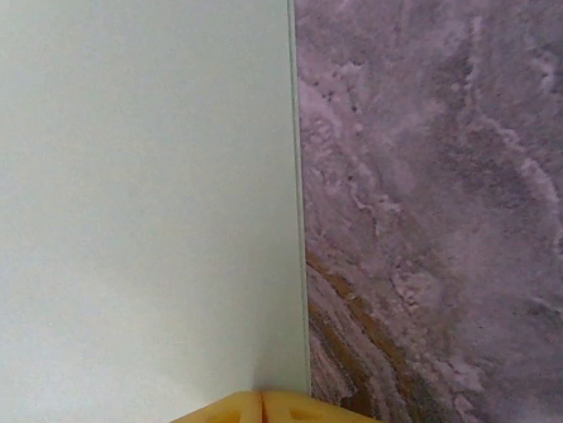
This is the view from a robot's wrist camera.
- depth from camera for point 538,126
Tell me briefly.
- Point 538,126 lies at roughly 6.0 centimetres from the camera.
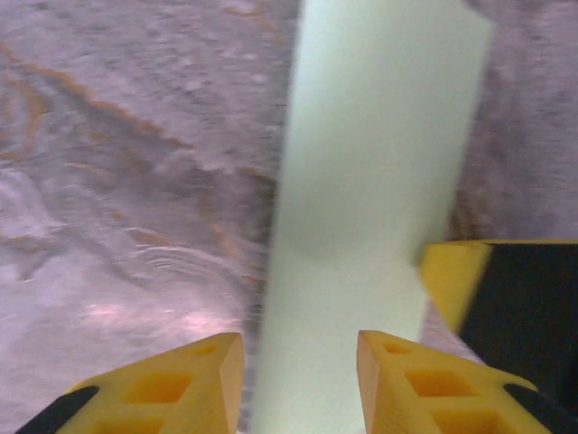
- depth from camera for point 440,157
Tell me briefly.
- Point 440,157 lies at roughly 15.3 centimetres from the camera.
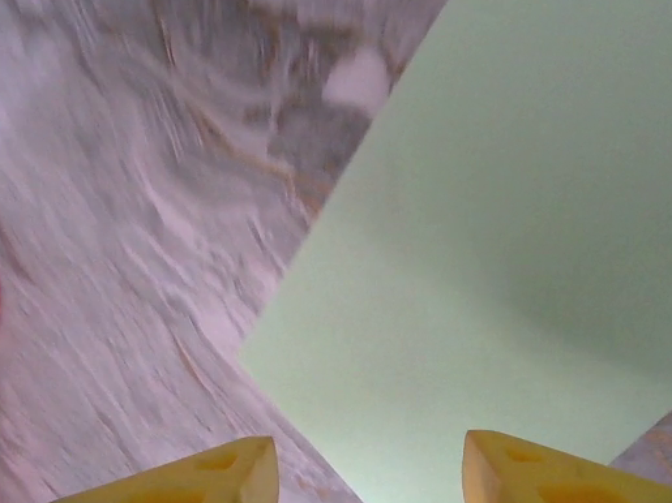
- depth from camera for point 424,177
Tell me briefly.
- Point 424,177 lies at roughly 13.3 centimetres from the camera.
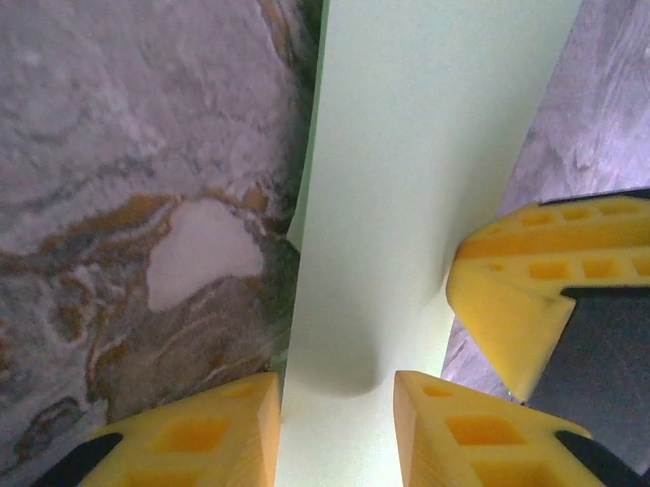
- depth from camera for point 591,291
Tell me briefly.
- Point 591,291 lies at roughly 9.2 centimetres from the camera.
